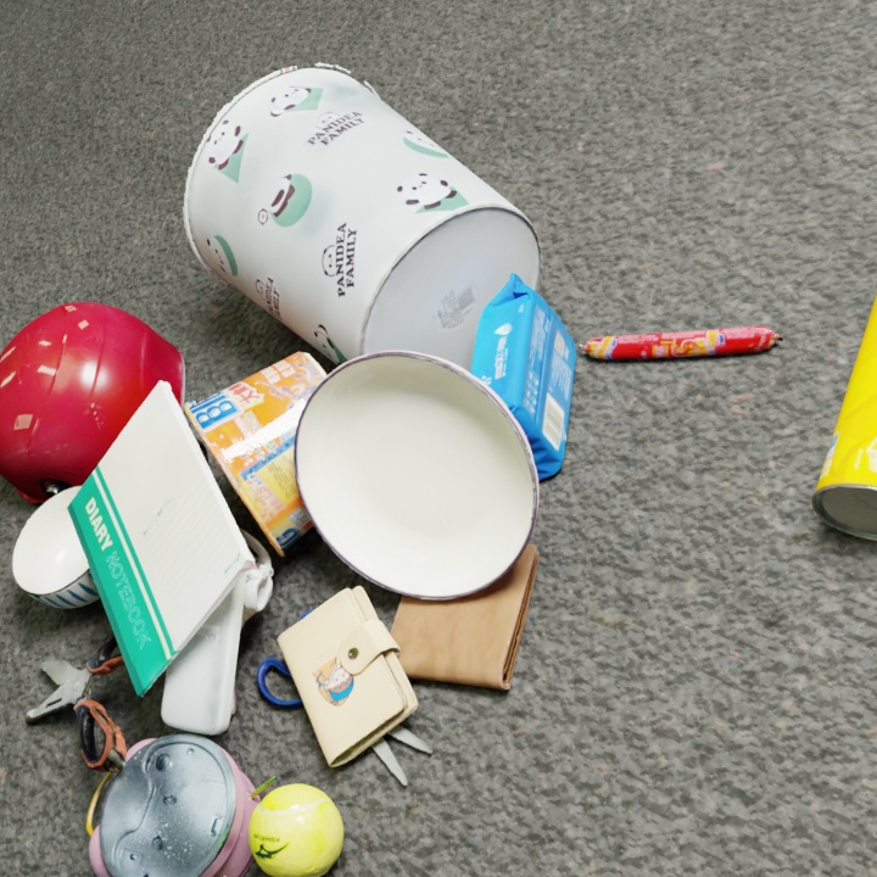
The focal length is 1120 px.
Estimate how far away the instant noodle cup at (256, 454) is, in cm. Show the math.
Opposite edges: (205, 398), (283, 556)
Physical size parallel to the image plane ≈ 14.7 cm
Size in the image = √((283 − 205)² + (556 − 398)²) = 176 px
Distance from the camera = focal length × physical size / size in the image = 1120 × 14.7 / 176 = 93.5 cm
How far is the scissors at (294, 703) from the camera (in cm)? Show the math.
Opposite edges: (270, 656), (430, 755)
Physical size parallel to the image plane ≈ 14.3 cm
Size in the image = √((430 − 270)² + (755 − 656)²) = 188 px
Distance from the camera = focal length × physical size / size in the image = 1120 × 14.3 / 188 = 85.2 cm
